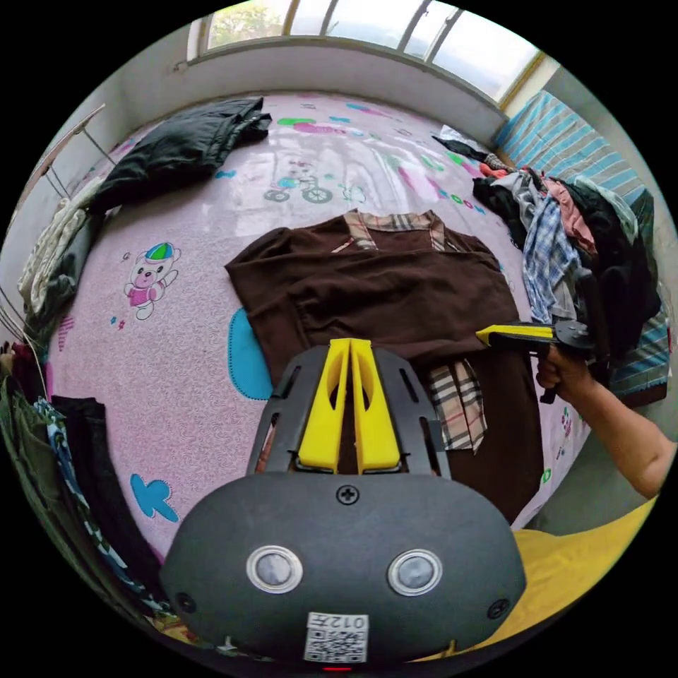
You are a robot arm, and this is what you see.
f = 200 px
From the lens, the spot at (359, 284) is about 271 mm away.
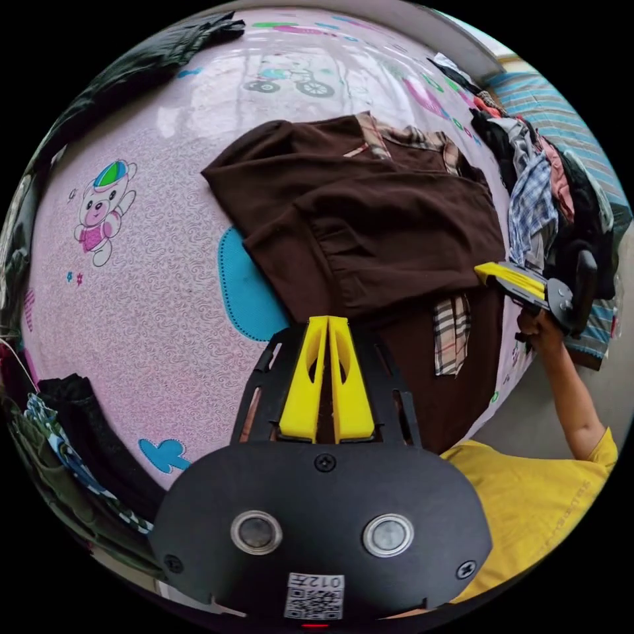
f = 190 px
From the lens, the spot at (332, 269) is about 196 mm away.
